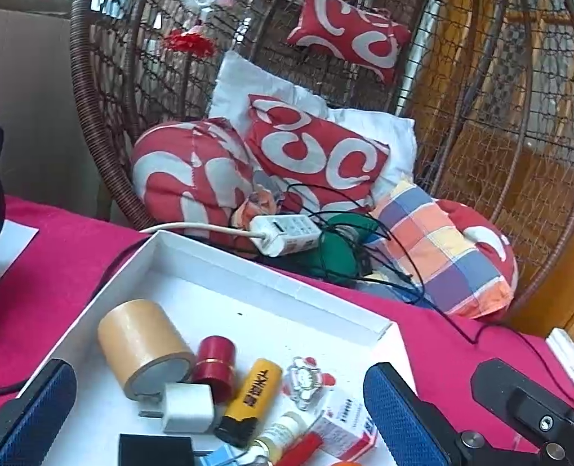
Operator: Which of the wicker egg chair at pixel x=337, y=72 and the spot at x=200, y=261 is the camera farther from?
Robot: wicker egg chair at pixel x=337, y=72
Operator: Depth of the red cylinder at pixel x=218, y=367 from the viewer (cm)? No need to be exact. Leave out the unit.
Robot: 21
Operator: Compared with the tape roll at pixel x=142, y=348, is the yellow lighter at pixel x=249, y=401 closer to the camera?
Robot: No
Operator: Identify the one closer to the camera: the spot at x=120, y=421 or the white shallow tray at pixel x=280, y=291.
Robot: spot at x=120, y=421
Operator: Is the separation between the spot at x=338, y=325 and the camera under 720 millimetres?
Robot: Yes
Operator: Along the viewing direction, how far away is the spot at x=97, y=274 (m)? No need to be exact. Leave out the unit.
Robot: 0.27
